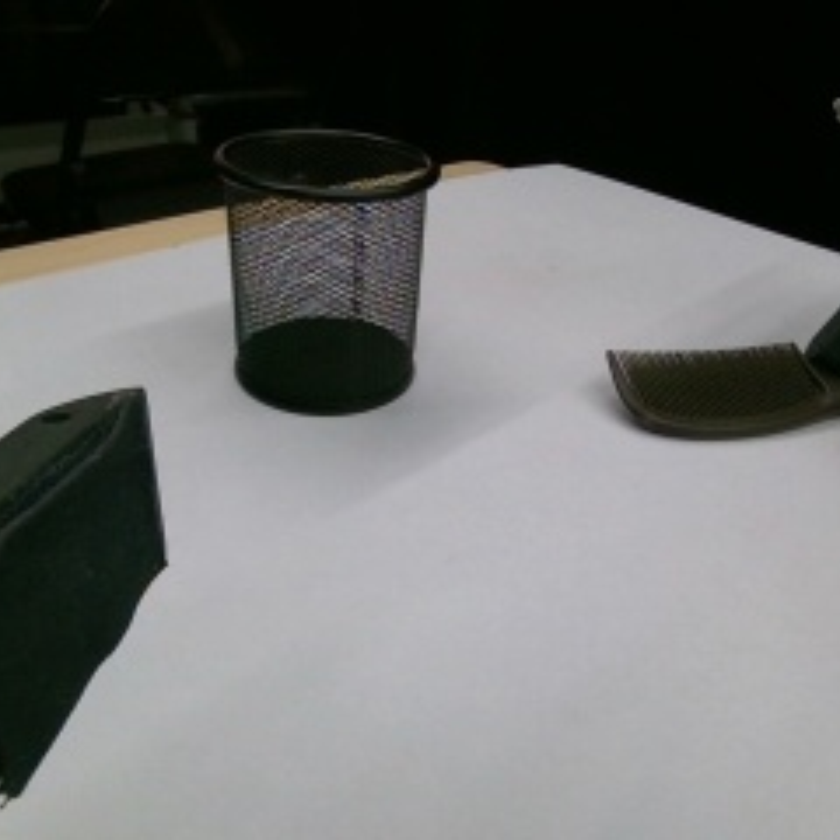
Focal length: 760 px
Which side of the cup is the inner side, facing the long dark brown plastic comb, in the image, left or right? Right.
To find the long dark brown plastic comb in the image after spotting the cup, should I look right or left? Right.
